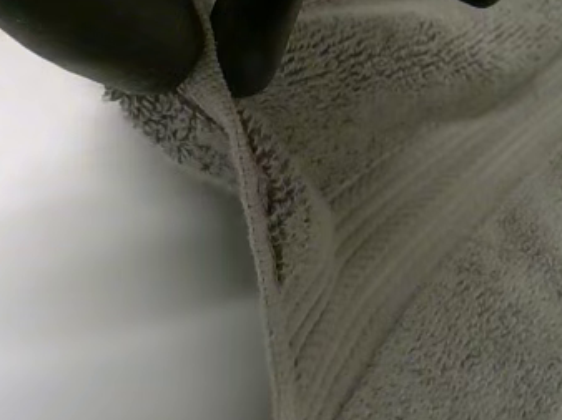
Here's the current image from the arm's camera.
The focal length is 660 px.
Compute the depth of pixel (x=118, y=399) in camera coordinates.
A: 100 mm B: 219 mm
B: 219 mm
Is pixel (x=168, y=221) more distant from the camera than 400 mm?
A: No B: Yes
A: No
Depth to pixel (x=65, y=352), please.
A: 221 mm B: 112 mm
A: 221 mm
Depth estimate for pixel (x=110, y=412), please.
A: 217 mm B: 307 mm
A: 217 mm
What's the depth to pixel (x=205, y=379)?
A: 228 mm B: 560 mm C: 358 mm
A: 228 mm
